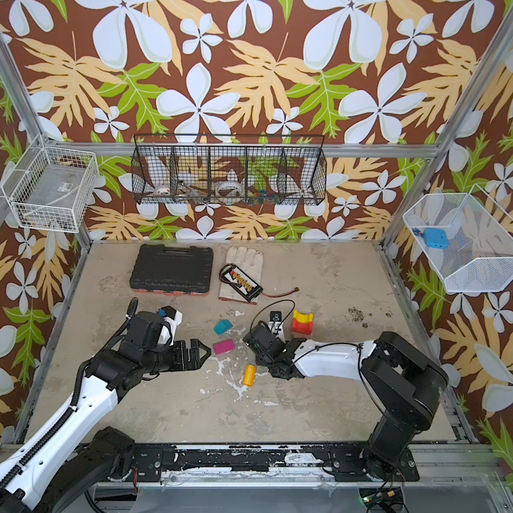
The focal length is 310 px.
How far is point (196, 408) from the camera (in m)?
0.84
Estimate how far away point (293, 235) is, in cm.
125.2
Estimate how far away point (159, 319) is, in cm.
63.4
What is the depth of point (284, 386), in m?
0.88
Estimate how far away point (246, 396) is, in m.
0.86
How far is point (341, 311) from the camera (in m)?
1.03
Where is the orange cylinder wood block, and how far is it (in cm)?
(248, 377), 88.1 cm
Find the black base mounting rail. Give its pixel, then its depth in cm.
(309, 462), 76.5 cm
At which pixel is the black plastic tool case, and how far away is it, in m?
(156, 268), 1.094 m
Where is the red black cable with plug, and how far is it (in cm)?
(296, 289), 108.4 cm
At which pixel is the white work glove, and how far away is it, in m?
(249, 261), 1.151 m
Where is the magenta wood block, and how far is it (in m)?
(227, 346), 0.962 m
